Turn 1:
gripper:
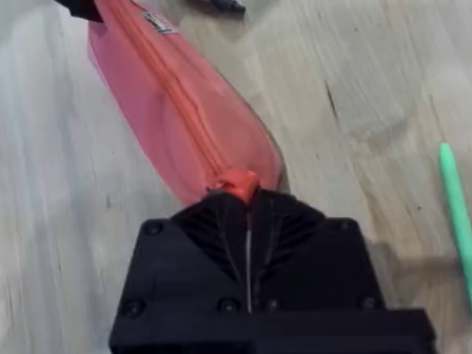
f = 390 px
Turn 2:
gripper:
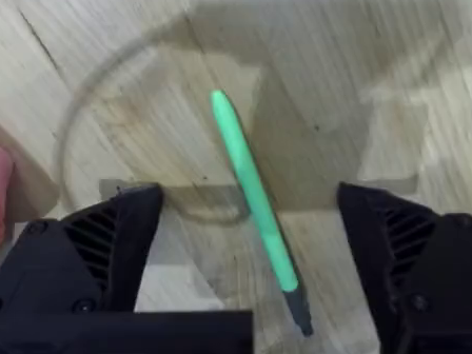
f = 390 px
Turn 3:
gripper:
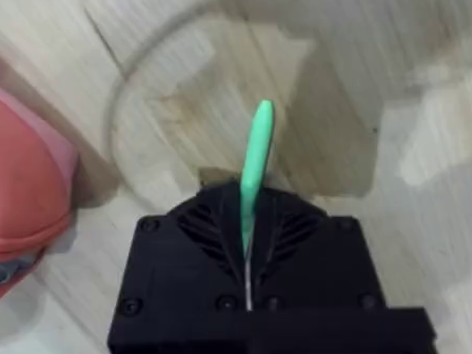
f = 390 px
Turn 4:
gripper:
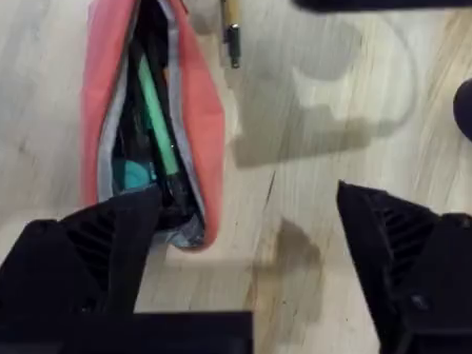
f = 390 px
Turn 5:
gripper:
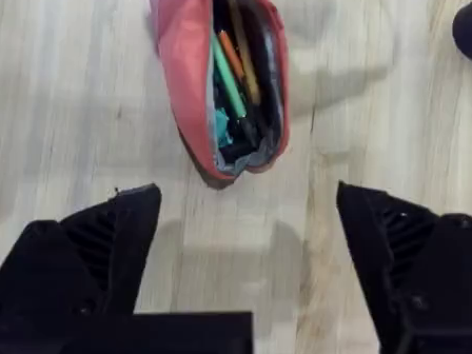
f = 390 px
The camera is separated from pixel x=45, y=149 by 39.9 cm.
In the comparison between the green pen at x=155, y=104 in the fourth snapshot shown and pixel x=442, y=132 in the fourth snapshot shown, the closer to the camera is the green pen at x=155, y=104 in the fourth snapshot shown.
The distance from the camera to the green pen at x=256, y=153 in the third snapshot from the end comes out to 18.9 cm.
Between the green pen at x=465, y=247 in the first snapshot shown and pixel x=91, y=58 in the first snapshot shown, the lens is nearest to the green pen at x=465, y=247 in the first snapshot shown.
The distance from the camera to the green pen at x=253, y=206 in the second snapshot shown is 19.6 cm.
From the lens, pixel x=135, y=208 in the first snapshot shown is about 33.8 cm away.
